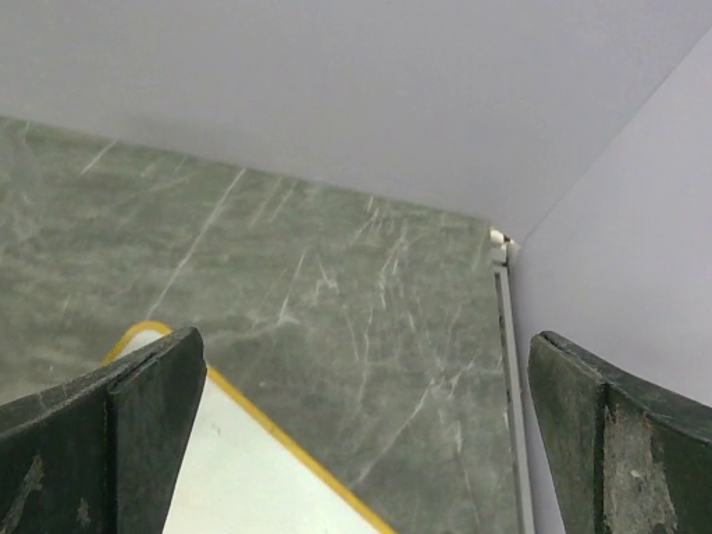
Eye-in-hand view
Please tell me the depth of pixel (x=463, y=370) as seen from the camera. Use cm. Around 60.1 cm.
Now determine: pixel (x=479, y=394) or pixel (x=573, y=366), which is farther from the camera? Pixel (x=479, y=394) is the more distant one.
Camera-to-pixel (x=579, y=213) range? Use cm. 60.9 cm from the camera.
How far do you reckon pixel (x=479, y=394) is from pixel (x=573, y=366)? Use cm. 49.7 cm
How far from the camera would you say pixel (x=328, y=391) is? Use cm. Looks like 55.1 cm.
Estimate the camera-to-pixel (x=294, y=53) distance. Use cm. 53.6 cm from the camera.
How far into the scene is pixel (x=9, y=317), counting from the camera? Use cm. Around 51.7 cm.
